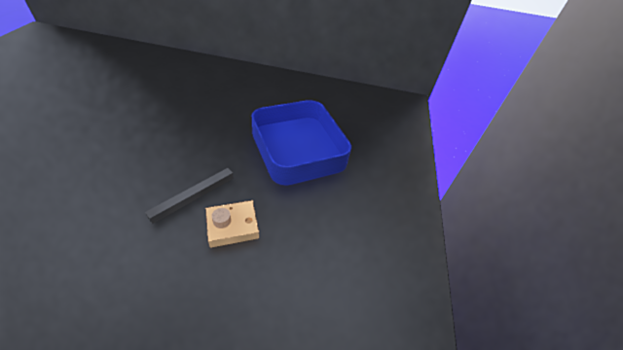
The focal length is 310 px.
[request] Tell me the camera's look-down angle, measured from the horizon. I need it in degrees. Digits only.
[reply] 47
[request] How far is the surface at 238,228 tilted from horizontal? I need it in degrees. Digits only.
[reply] 0
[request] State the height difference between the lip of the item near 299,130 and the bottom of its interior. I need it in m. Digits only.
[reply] 0.042
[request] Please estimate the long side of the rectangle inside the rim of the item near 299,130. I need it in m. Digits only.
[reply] 0.165
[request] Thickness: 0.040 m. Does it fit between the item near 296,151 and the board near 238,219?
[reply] yes
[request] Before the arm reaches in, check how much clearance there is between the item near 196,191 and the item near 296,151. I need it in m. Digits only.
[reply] 0.062
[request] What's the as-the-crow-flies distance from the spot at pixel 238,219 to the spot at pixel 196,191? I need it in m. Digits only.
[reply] 0.091
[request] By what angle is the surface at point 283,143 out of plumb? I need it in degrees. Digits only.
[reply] 90
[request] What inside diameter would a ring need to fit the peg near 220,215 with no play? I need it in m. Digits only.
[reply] 0.026
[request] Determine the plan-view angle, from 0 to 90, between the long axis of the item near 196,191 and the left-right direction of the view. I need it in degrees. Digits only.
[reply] 44
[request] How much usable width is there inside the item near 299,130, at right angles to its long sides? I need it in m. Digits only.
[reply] 0.144
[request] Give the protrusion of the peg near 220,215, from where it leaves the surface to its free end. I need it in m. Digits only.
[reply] 0.015
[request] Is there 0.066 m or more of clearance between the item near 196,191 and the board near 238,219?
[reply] no
